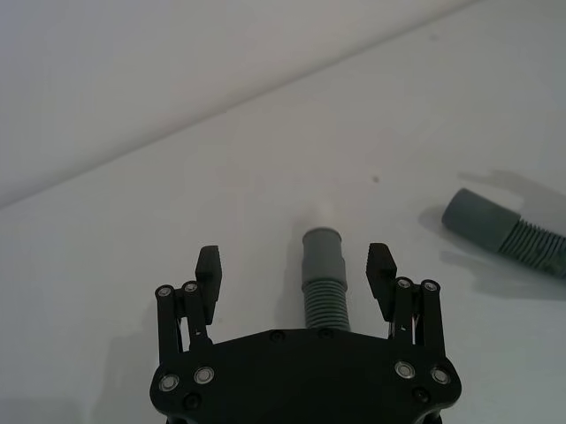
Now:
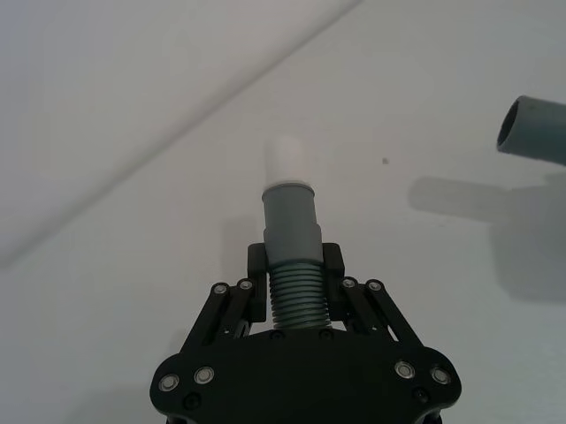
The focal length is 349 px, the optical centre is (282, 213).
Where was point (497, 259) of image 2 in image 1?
[468, 291]
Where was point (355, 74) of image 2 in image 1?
[375, 131]
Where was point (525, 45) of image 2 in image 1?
[518, 132]
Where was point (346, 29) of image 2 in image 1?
[372, 95]
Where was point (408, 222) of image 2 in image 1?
[400, 250]
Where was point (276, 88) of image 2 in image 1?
[308, 131]
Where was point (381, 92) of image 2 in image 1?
[394, 148]
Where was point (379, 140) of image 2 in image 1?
[387, 185]
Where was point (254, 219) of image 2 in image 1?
[276, 227]
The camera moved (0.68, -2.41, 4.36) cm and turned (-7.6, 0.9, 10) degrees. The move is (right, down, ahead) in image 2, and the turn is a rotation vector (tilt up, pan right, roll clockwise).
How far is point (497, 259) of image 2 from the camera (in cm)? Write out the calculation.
In image 1: (468, 291)
Lens distortion: small
With the camera's turn undone = (468, 291) rotated by (7.6, -0.9, -10) degrees = (465, 211)
Disparity in y = 211 - 259 = -48 px
Pixels from centre = 211 - 213 = -2 px
Depth = (focal length * move down - pixels from centre * move ahead) / disparity = (349 * (-2.41) - (-2) * 4.36) / (-48) = (-841.09 - (-8.72)) / (-48) = -832.37 / (-48) = 17.3 cm
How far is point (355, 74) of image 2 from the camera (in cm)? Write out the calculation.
In image 1: (375, 131)
Lens distortion: small
With the camera's turn undone = (375, 131) rotated by (7.6, -0.9, -10) degrees = (353, 66)
Disparity in y = 66 - 74 = -8 px, too small to triangulate
Estimated depth: about 26.4 cm
